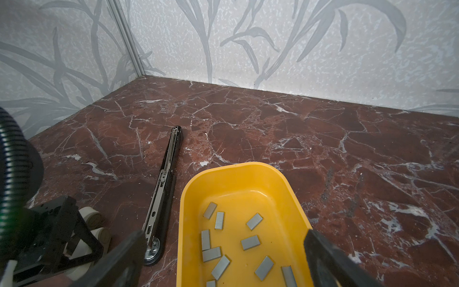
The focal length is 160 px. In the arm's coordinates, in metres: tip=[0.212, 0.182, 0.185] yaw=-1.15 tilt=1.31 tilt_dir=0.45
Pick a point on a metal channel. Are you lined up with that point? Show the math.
Metal channel: pixel (165, 179)
Spot straight below the gripper: below the picture
Gap right in the picture ≈ -0.125 m
Gap up in the picture ≈ 0.158 m
Picture right, in the arm's axes = (cos(yaw), sin(yaw)) = (cos(-1.15), sin(-1.15)) = (0.408, -0.913)
Picture up, in the arm's axes = (-sin(yaw), cos(yaw)) = (0.913, 0.408)
Move = gap right × picture right + gap up × picture up = -0.125 × (0.408, -0.913) + 0.158 × (0.913, 0.408) = (0.093, 0.179) m
Goal = tip + move = (0.212, 0.182) + (0.093, 0.179) = (0.305, 0.361) m
Length of the move = √(0.093² + 0.179²) = 0.202 m
Lined up (within 0.02 m)? 0.202 ≥ 0.02, so no
